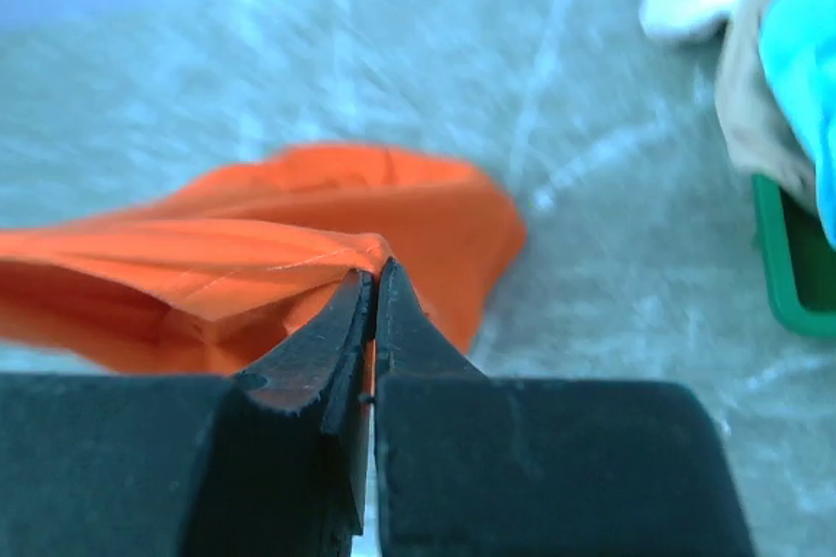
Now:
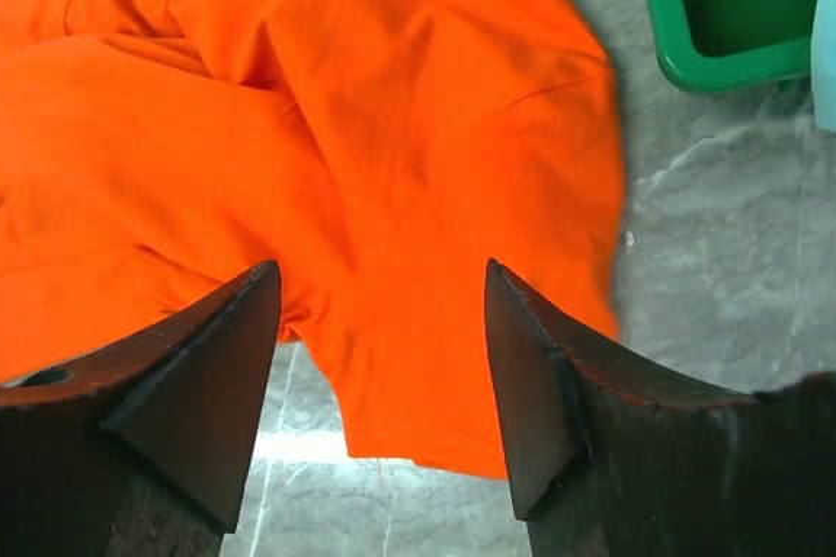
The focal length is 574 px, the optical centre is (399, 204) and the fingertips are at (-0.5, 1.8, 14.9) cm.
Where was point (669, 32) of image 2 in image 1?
[781, 286]
